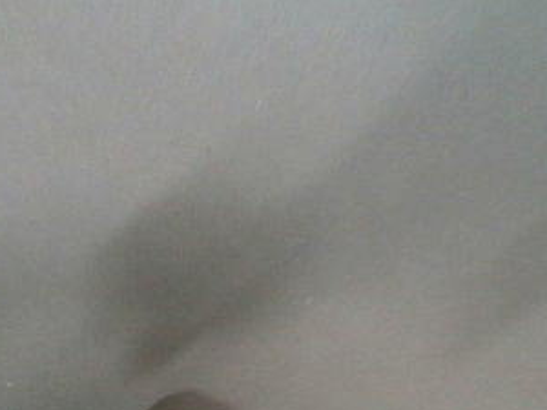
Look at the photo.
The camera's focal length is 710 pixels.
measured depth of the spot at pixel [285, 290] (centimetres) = 21.4
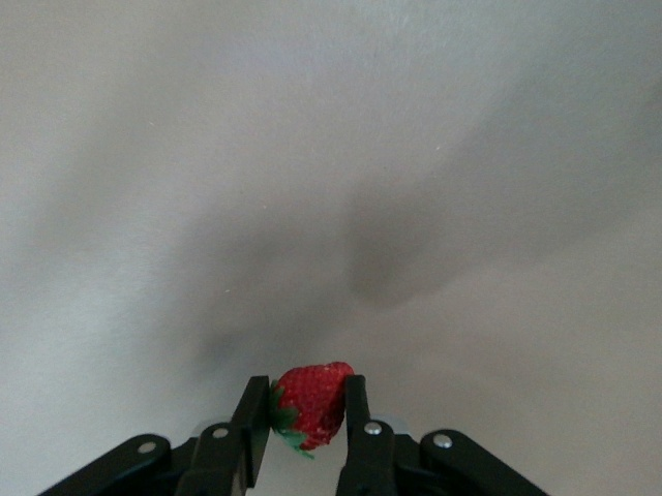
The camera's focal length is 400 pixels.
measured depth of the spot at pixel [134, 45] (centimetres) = 19.3
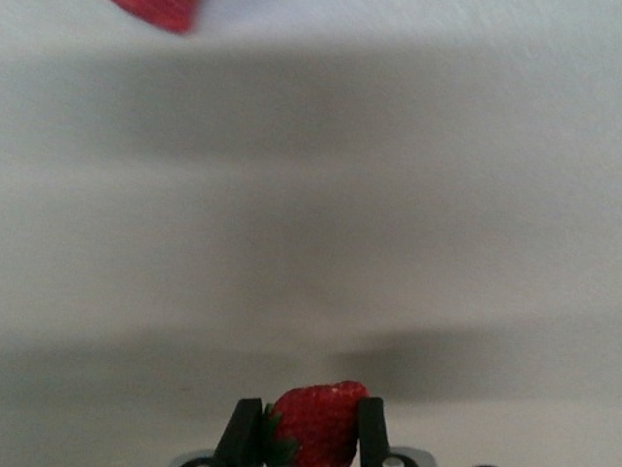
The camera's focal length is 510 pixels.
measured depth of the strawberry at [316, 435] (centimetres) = 14.1
